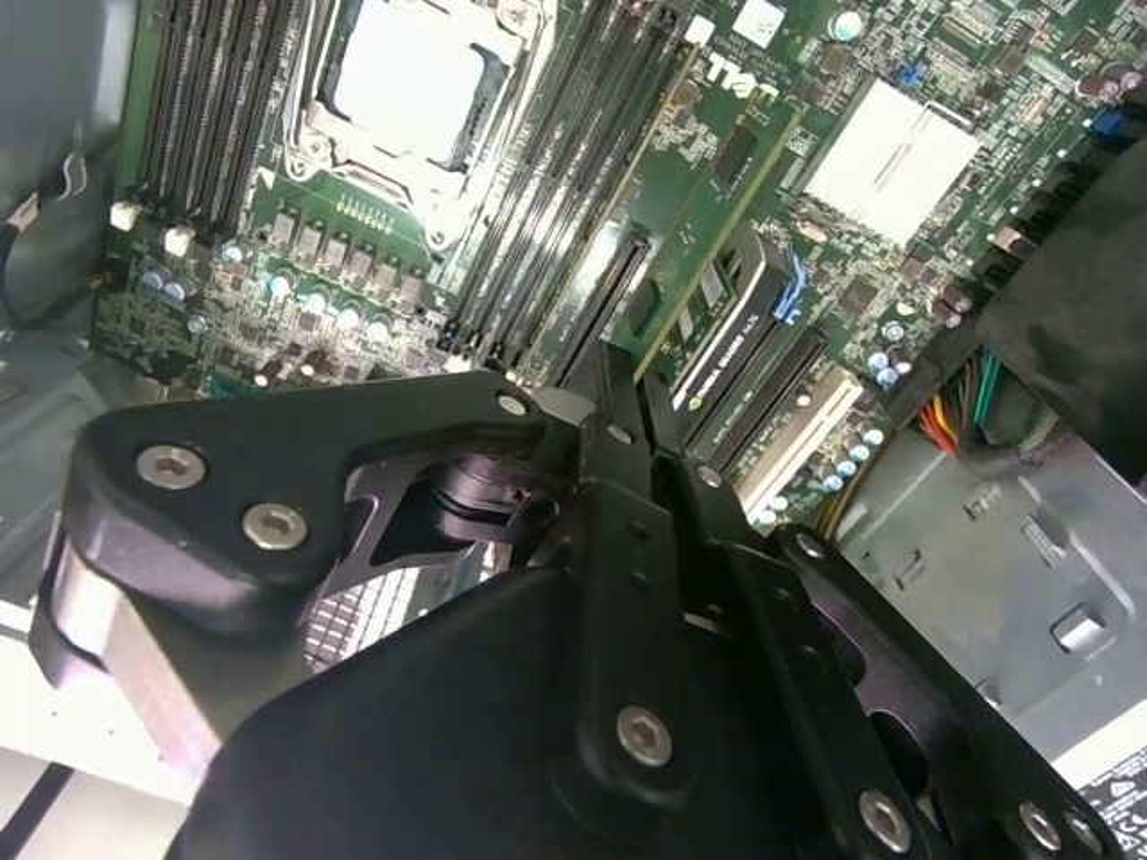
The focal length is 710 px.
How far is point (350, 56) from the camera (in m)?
0.23
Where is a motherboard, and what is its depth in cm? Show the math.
Position in the image: (762, 196)
Opposite edges: (106, 263), (1009, 263)
Apparent size = 1009 − 106 = 903 px
Real size ≈ 35.2 cm
Distance from the camera = focal length × real size ÷ apparent size = 710 × 35.2 ÷ 903 = 27.7 cm
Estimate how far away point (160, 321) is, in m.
0.30
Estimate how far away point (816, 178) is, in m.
0.24
